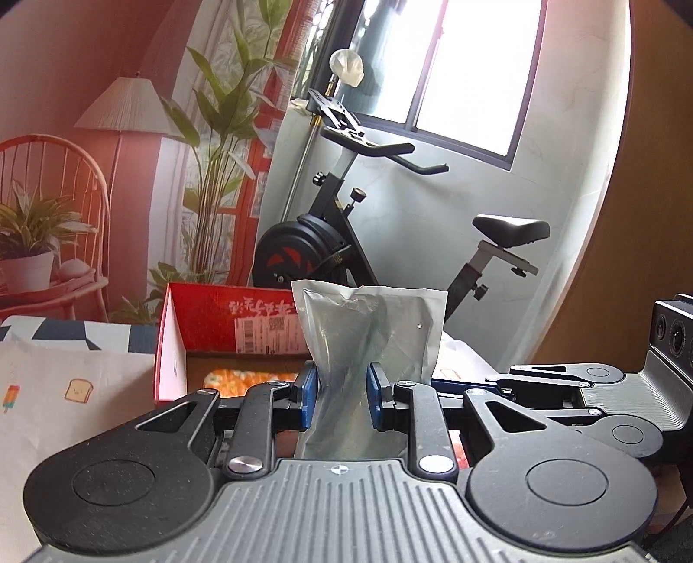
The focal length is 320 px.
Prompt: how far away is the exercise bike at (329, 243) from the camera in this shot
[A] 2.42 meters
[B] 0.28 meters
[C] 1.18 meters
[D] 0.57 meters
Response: [C] 1.18 meters

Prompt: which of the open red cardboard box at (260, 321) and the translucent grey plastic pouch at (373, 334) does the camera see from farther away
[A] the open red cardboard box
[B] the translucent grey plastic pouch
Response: [A] the open red cardboard box

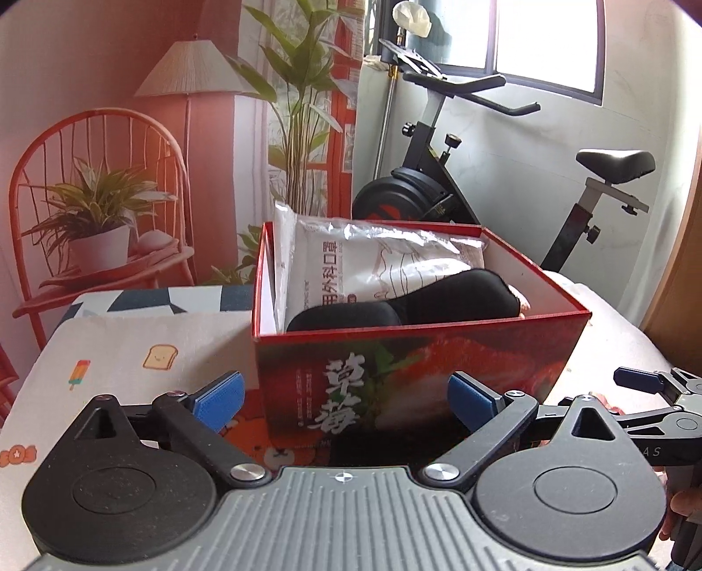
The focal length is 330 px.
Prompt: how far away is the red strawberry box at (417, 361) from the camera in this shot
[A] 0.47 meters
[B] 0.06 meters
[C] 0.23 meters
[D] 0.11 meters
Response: [C] 0.23 meters

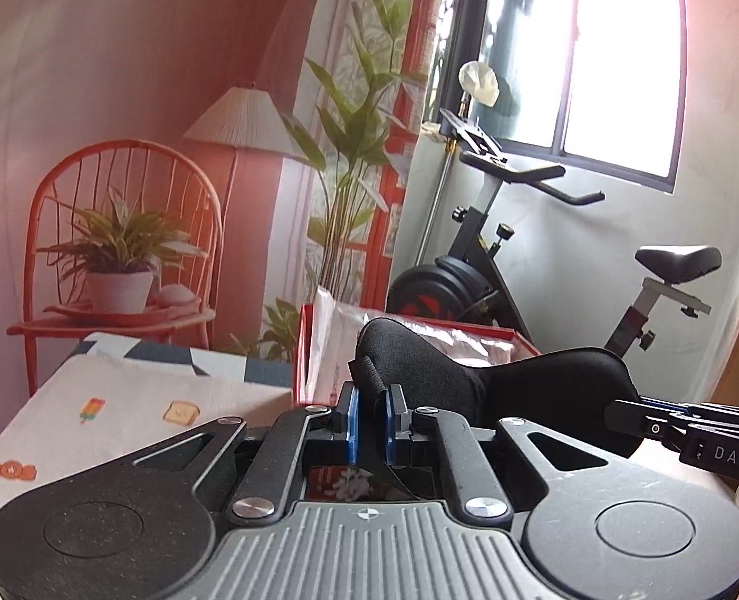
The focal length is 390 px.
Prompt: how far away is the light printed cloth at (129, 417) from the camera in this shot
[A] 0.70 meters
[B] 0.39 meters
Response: [B] 0.39 meters

